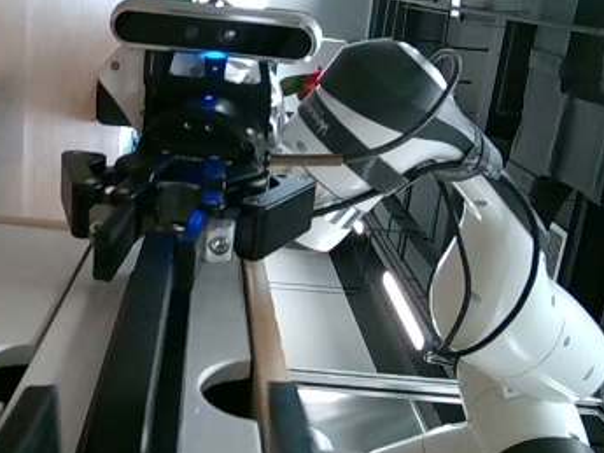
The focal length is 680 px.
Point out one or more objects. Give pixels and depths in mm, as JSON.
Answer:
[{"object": "bar", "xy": [140, 364], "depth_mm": 180}]

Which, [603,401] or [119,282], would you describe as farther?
[603,401]

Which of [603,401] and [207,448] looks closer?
[207,448]

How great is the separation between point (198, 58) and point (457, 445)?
0.559m

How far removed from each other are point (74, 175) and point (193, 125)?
2.42 inches

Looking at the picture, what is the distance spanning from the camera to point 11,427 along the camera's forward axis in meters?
0.136

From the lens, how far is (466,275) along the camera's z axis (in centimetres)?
61.6

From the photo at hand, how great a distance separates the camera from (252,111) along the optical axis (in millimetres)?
345

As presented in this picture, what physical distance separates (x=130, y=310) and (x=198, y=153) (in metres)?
0.126

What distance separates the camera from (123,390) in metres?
0.167

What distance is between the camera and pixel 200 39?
0.325 metres

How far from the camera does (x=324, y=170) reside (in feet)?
1.642

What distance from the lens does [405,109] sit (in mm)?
494

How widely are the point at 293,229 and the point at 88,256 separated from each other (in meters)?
0.107

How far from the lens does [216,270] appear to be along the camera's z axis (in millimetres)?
342

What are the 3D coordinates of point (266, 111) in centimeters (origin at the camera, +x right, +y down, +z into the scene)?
(-1.8, -6.0, 35.0)

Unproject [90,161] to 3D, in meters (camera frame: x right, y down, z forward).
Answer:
(-0.103, -0.032, 0.320)
